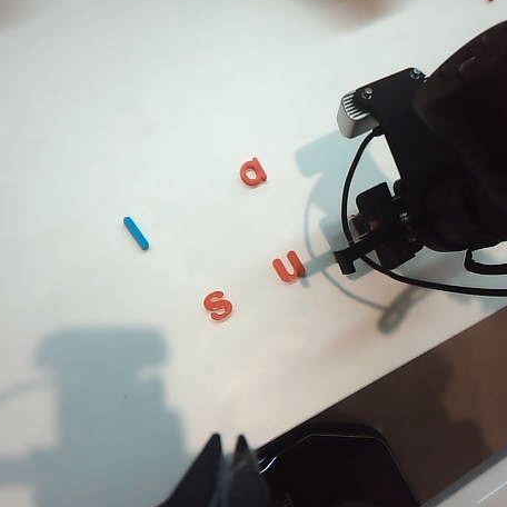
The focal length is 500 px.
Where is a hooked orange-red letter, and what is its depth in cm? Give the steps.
Position in the image: (220, 306)
Edges: (210, 293), (225, 317)
Apparent span = sqrt((225 - 210)^2 + (317 - 293)^2) = 28 px
Actual span: about 2.4 cm
Depth = focal length * actual span / apparent span = 500 * 2.4 / 28 = 42.9 cm
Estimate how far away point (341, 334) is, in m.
0.43
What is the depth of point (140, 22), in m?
0.48
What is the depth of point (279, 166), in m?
0.46
